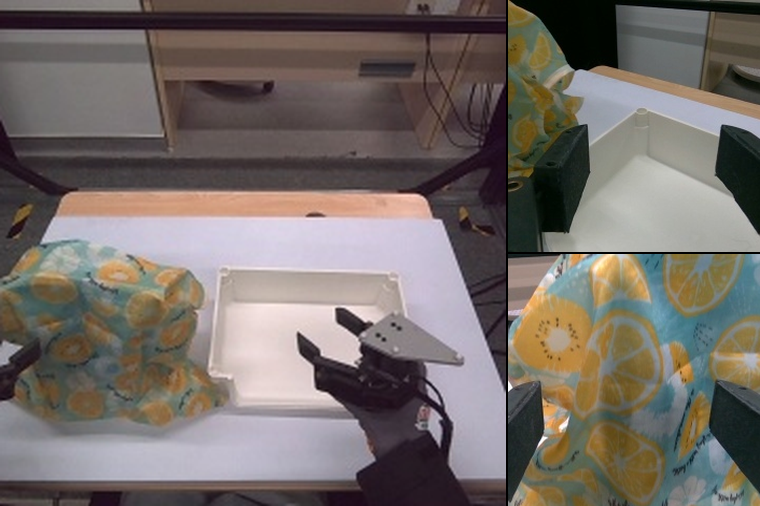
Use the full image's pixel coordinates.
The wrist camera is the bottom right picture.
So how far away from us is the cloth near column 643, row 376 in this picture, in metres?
Maybe 0.119 m.
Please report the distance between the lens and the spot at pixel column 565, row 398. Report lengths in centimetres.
About 12.9 cm from the camera.
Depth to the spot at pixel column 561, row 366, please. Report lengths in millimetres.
It's 129 mm away.
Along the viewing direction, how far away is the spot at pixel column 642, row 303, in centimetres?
The camera is 11.1 cm from the spot at pixel column 642, row 303.
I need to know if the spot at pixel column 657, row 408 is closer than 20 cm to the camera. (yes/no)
Yes
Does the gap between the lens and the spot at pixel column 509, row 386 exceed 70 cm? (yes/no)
No
